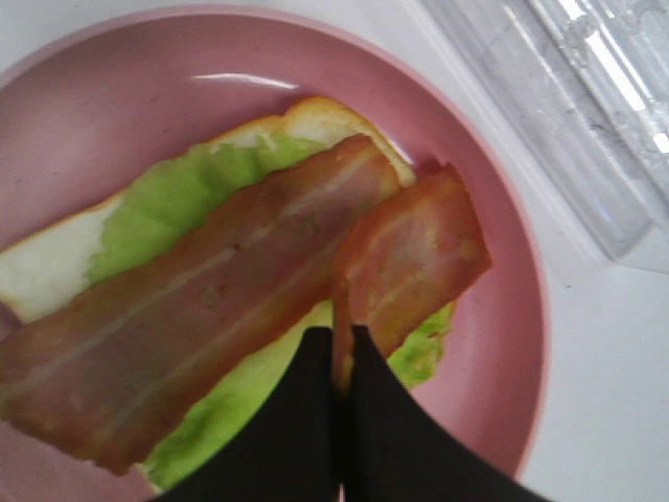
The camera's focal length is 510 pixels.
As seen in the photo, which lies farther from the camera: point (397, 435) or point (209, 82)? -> point (209, 82)
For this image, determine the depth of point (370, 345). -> 106 millimetres
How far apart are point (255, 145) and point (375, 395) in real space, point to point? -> 103 millimetres
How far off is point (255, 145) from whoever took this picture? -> 167 millimetres
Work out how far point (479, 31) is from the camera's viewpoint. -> 222 millimetres
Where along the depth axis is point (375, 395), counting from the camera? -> 87 millimetres
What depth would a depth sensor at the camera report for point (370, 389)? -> 88 millimetres
